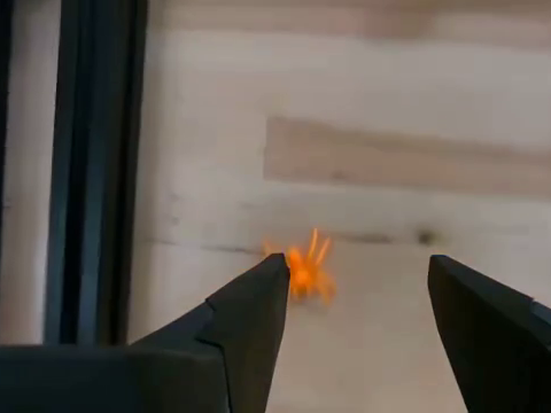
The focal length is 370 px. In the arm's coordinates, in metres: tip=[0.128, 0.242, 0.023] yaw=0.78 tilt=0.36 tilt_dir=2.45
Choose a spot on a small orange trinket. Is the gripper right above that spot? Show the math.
Small orange trinket: at (308, 266)
Where the gripper would land: (359, 260)
Offset right in the image ≈ -0.019 m
Offset up in the image ≈ -0.002 m
Image right, in the arm's axes = (cos(yaw), sin(yaw)) = (cos(0.78), sin(0.78)) = (0.711, 0.703)
Image up, in the arm's axes = (-sin(yaw), cos(yaw)) = (-0.703, 0.711)
Move = offset right · image right + offset up · image up = -0.019 · (0.711, 0.703) + (-0.002) · (-0.703, 0.711) = (-0.012, -0.015) m
Target = tip + move = (0.128, 0.242) + (-0.012, -0.015) = (0.116, 0.227) m
Length of the move = √((-0.012)² + (-0.015)²) = 0.019 m
Lined up (within 0.02 m)? 0.019 < 0.02, so yes
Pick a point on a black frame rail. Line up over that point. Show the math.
Black frame rail: at (95, 172)
Where the gripper would land: (359, 260)
Offset right in the image ≈ -0.091 m
Offset up in the image ≈ 0.032 m
Image right, in the arm's axes = (cos(yaw), sin(yaw)) = (cos(0.78), sin(0.78)) = (0.711, 0.703)
Image up, in the arm's axes = (-sin(yaw), cos(yaw)) = (-0.703, 0.711)
Move = offset right · image right + offset up · image up = -0.091 · (0.711, 0.703) + 0.032 · (-0.703, 0.711) = (-0.087, -0.041) m
Target = tip + move = (0.128, 0.242) + (-0.087, -0.041) = (0.041, 0.201) m
Length of the move = √((-0.087)² + (-0.041)²) = 0.096 m
Lined up before moving (within 0.02 m)? 0.096 ≥ 0.02, so no
